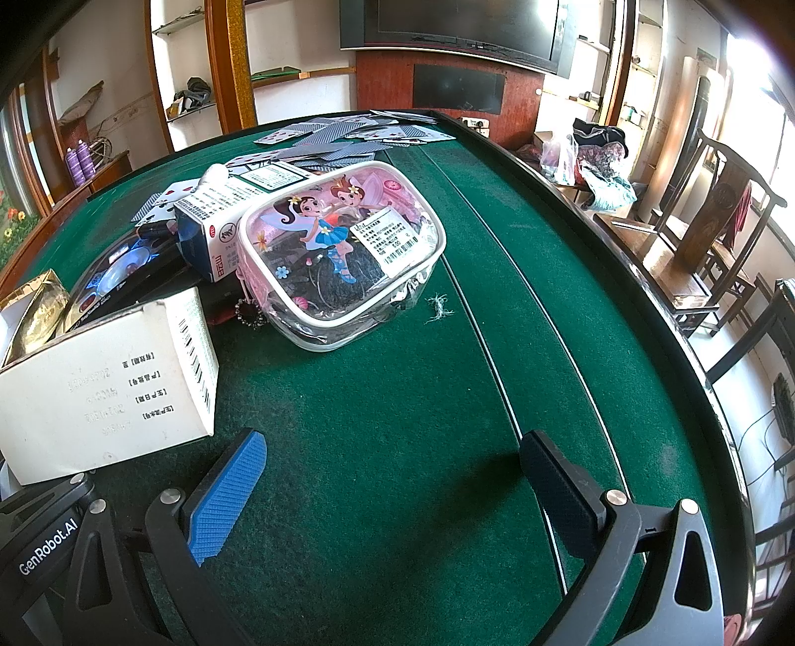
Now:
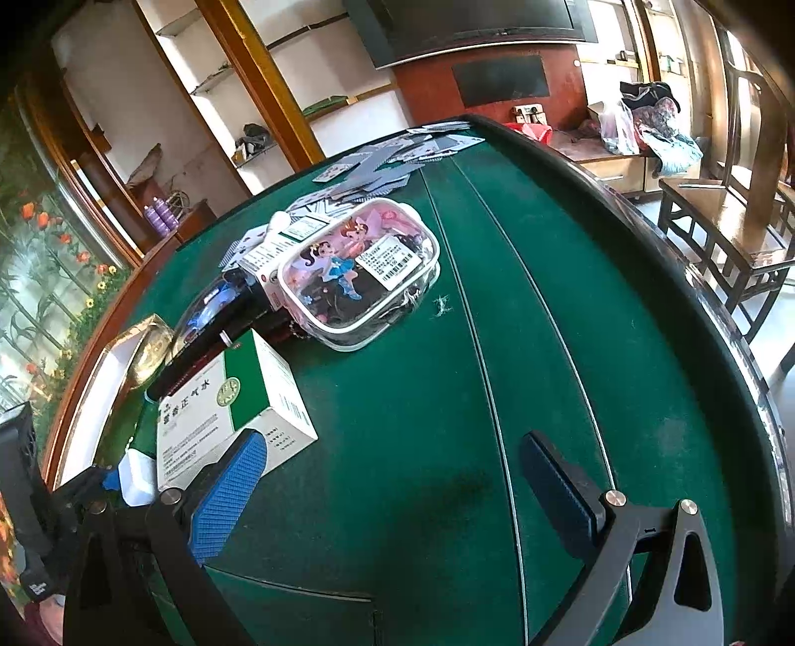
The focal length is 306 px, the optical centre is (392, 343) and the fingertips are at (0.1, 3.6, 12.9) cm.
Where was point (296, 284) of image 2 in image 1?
[266, 247]
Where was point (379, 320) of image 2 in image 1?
[369, 315]
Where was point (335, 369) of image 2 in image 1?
[298, 375]
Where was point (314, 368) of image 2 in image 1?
[264, 371]
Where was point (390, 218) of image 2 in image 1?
[393, 188]
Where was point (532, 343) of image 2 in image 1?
[545, 360]
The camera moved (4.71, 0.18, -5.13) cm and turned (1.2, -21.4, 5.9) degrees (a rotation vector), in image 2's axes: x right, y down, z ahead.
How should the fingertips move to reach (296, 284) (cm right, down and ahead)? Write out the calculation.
In image 1: (266, 247)
Lens distortion: small
Corrected for the turn = (266, 247) rotated by (-1.2, 21.4, -5.9) degrees = (379, 268)
Parallax in x = 379 - 296 = 83 px
Pixels from centre = 379 - 392 = -13 px
Depth = (focal length × move right - pixels from centre × move ahead) / parallax = (306 × 4.71 - (-13) × (-5.13)) / 83 = (1441.26 - 66.69) / 83 = 1374.57 / 83 = 16.6 cm
Right of the camera ≈ -5.4 cm
Down from the camera ≈ -3.3 cm
From the fingertips = (right, down, depth) - fingertips = (-5.4, -3.3, 16.6) - (0.1, 3.6, 12.9) = (-5.5, -6.9, 3.7) cm
Between the fingers? no
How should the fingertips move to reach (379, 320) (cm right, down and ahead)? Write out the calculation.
In image 1: (369, 315)
Lens distortion: small
Corrected for the turn = (369, 315) rotated by (-1.2, 21.4, -5.9) degrees = (483, 317)
Parallax in x = 483 - 379 = 104 px
Pixels from centre = 483 - 392 = 91 px
Depth = (focal length × move right - pixels from centre × move ahead) / parallax = (306 × 4.71 - 91 × (-5.13)) / 104 = (1441.26 - (-466.83)) / 104 = 1908.09 / 104 = 18.3 cm
Right of the camera = (x - centre x) × depth / focal length = (379 - 392) × 18.3 / 306 = -0.8 cm
Down from the camera = (y - centre y) × depth / focal length = (320 - 343) × 18.3 / 306 = -1.4 cm
From the fingertips = (right, down, depth) - fingertips = (-0.8, -1.4, 18.3) - (0.1, 3.6, 12.9) = (-0.9, -5.0, 5.4) cm
Between the fingers? no
